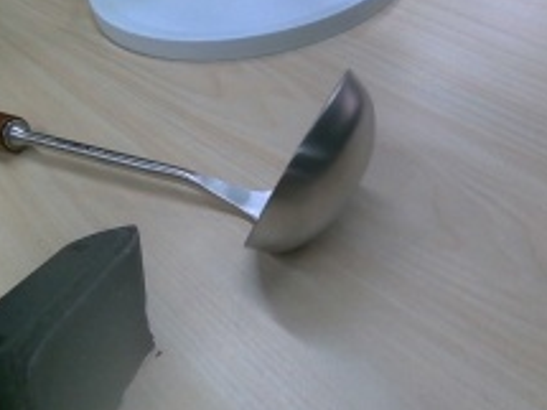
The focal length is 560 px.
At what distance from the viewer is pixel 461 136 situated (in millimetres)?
232

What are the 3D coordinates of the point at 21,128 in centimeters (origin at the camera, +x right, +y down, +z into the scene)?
(-11.7, -3.6, 27.1)

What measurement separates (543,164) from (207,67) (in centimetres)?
17.7

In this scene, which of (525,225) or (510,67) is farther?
(510,67)

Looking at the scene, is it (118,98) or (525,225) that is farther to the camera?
(118,98)

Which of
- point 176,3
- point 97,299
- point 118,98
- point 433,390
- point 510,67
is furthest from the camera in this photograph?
point 176,3

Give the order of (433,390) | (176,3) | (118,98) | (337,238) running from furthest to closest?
(176,3) → (118,98) → (337,238) → (433,390)

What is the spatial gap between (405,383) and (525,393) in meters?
0.03

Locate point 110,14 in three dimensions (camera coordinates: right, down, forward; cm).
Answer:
(-9.5, -11.3, 33.9)

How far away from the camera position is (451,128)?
23.5 centimetres

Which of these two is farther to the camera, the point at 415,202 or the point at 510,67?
the point at 510,67

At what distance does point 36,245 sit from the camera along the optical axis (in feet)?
0.75

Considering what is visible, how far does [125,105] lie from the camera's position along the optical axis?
288 millimetres

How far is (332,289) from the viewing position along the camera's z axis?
0.19 meters

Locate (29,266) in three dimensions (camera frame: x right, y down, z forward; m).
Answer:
(-0.093, 0.024, 0.221)

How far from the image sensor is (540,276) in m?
0.18

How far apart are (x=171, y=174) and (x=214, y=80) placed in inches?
2.94

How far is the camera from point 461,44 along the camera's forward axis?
0.917 ft

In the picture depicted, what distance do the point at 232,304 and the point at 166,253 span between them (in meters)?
0.04

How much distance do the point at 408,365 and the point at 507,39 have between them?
192 millimetres

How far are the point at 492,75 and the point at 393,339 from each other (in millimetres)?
151

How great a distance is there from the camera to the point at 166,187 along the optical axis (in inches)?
9.44

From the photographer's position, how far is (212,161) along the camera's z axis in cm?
24.6
